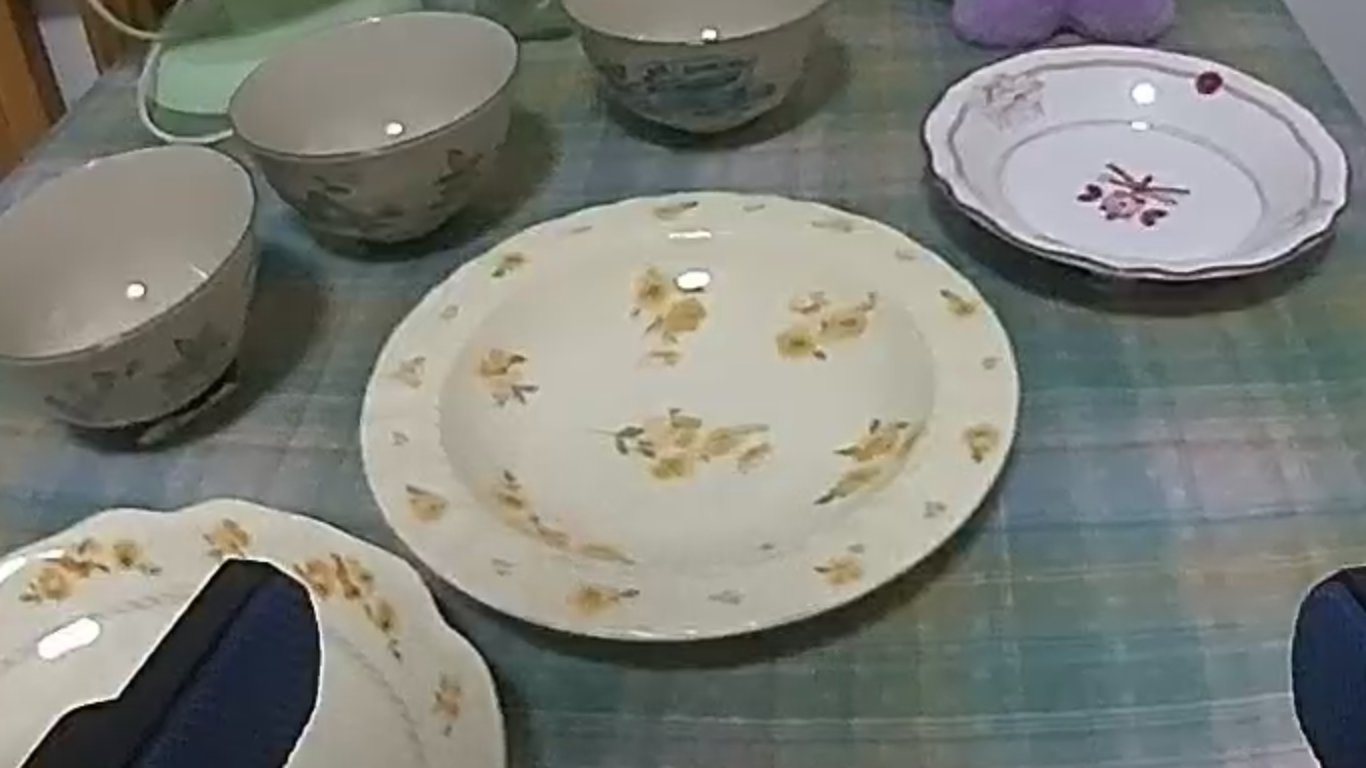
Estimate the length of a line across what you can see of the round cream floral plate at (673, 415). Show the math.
Actual size: about 20.5 cm
Opposite edges: (363, 449), (1019, 383)
Apparent size = sqrt((1019 - 363)^2 + (449 - 383)^2) = 659 px
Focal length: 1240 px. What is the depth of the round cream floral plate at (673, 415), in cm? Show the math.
Depth = focal length * actual size / apparent size = 1240 * 20.5 / 659 = 38.6 cm
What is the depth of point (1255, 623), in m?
0.334
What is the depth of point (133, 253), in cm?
43.1
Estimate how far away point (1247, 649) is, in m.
0.326
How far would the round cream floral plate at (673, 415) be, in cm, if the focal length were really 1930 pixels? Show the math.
Depth = focal length * actual size / apparent size = 1930 * 20.5 / 659 = 60.0 cm
